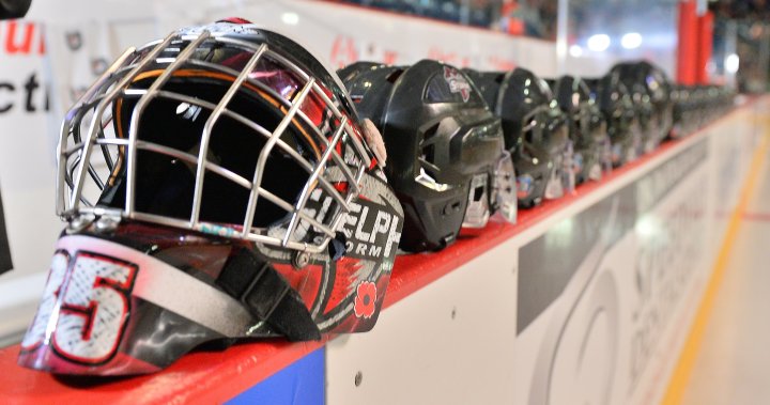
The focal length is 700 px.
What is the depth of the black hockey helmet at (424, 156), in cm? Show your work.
Endpoints: (371, 62), (439, 250)
Actual size ≈ 27.7 cm
Size in the image = √((439 - 371)² + (250 - 62)²) = 200 px
Depth = focal length · actual size / size in the image = 700 · 27.7 / 200 = 97.0 cm
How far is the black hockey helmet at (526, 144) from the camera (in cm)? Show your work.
Endpoints: (505, 71), (557, 198)
Actual size ≈ 25.9 cm
Size in the image = √((557 - 505)² + (198 - 71)²) = 137 px
Depth = focal length · actual size / size in the image = 700 · 25.9 / 137 = 132.3 cm
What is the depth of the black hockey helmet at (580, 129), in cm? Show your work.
Endpoints: (570, 75), (598, 178)
Actual size ≈ 25.4 cm
Size in the image = √((598 - 570)² + (178 - 75)²) = 107 px
Depth = focal length · actual size / size in the image = 700 · 25.4 / 107 = 166.2 cm
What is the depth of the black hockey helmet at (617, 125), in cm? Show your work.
Endpoints: (604, 75), (630, 161)
Actual size ≈ 25.6 cm
Size in the image = √((630 - 604)² + (161 - 75)²) = 90 px
Depth = focal length · actual size / size in the image = 700 · 25.6 / 90 = 199.1 cm
